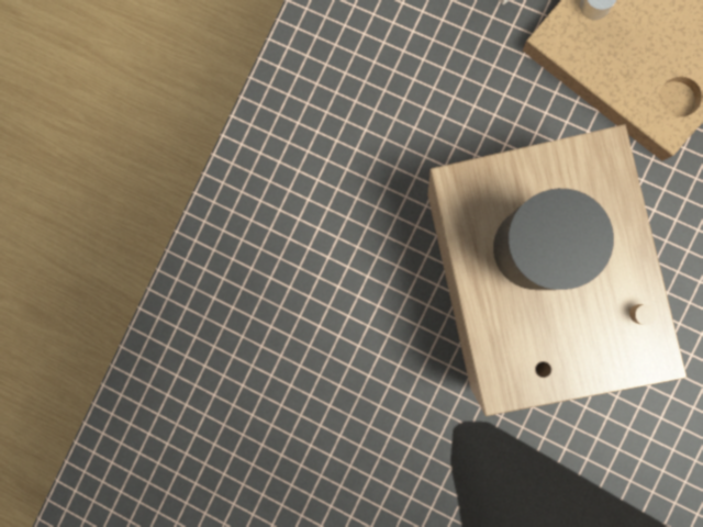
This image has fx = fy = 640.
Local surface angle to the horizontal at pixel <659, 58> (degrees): 0
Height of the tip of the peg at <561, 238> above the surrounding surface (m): 0.048
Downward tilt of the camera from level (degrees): 84
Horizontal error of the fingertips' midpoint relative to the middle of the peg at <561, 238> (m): 0.092
